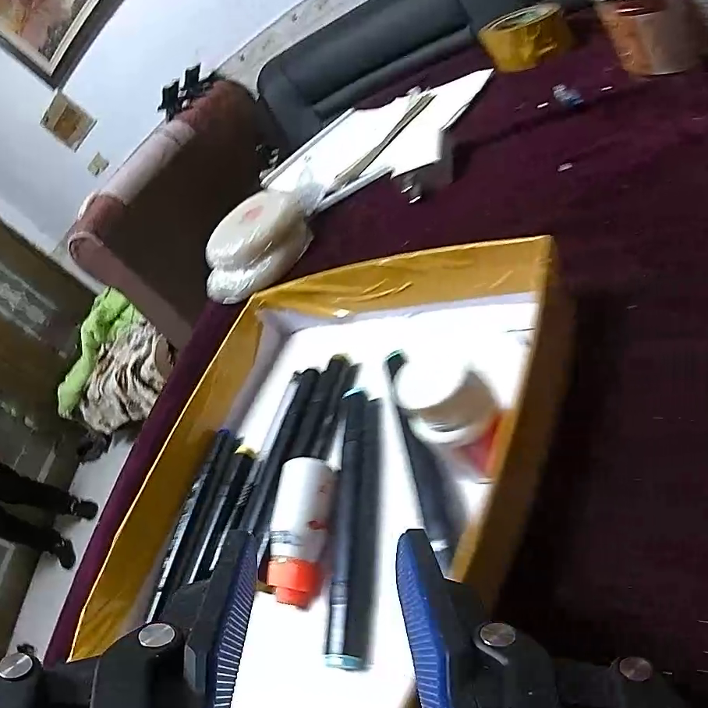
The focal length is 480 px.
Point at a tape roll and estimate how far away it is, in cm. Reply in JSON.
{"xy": [524, 37], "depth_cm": 34.0}
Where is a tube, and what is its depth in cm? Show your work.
Position in the image: (306, 513)
Endpoints: (288, 604), (309, 458)
Size in pixels = sqrt((309 - 288)**2 + (604 - 458)**2) = 148 px
Real size ~ 6.8 cm
Depth = focal length * real size / size in pixels = 480 * 6.8 / 148 = 22.1 cm
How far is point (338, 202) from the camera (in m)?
0.441
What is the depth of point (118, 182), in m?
1.204
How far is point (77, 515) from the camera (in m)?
2.274
